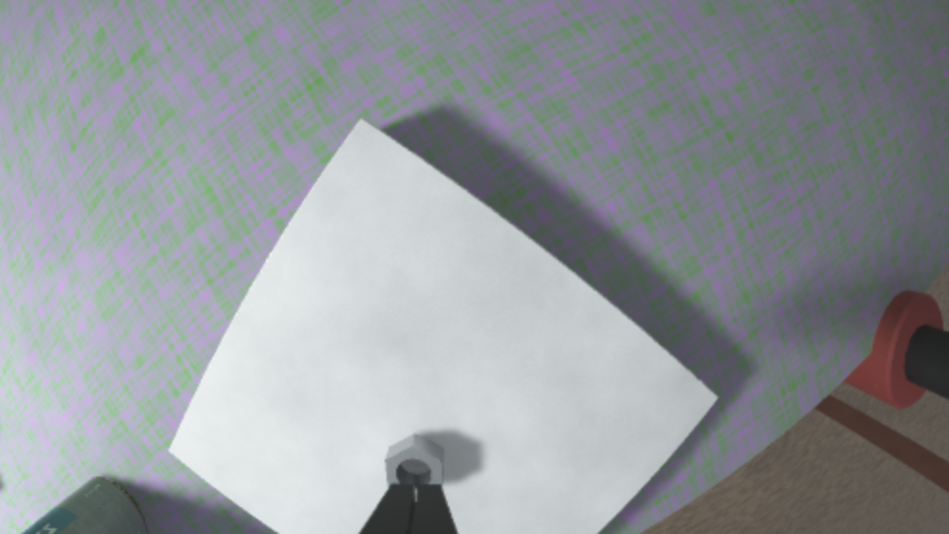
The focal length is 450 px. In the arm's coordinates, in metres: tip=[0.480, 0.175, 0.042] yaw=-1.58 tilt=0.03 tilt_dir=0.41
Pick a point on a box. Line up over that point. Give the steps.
Box: pixel (435, 360)
Spot straight below the gripper: (434, 396)
Error right in the image ≈ 0.001 m
Error up in the image ≈ 0.017 m
Image right, in the arm's axes = (cos(yaw), sin(yaw)) = (cos(-1.58), sin(-1.58)) = (-0.009, -1.000)
Image up, in the arm's axes = (-sin(yaw), cos(yaw)) = (1.000, -0.009)
Move = error right × image right + error up × image up = 0.001 × (-0.009, -1.000) + 0.017 × (1.000, -0.009) = (0.017, -0.001) m
Target = tip + move = (0.480, 0.175) + (0.017, -0.001) = (0.497, 0.174) m
Length of the move = √(0.017² + (-0.001)²) = 0.017 m
Lined up before the move (within 0.02 m)? 0.017 < 0.02, so yes
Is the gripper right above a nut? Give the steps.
Nut: pixel (414, 450)
Spot straight below the gripper: (434, 396)
Error right in the image ≈ -0.009 m
Error up in the image ≈ -0.021 m
Image right, in the arm's axes = (cos(yaw), sin(yaw)) = (cos(-1.58), sin(-1.58)) = (-0.009, -1.000)
Image up, in the arm's axes = (-sin(yaw), cos(yaw)) = (1.000, -0.009)
Move = error right × image right + error up × image up = -0.009 × (-0.009, -1.000) + (-0.021) × (1.000, -0.009) = (-0.021, 0.009) m
Target = tip + move = (0.480, 0.175) + (-0.021, 0.009) = (0.459, 0.184) m
Length of the move = √((-0.021)² + 0.009²) = 0.023 m
Lined up (within 0.02 m)? 0.023 ≥ 0.02, so no
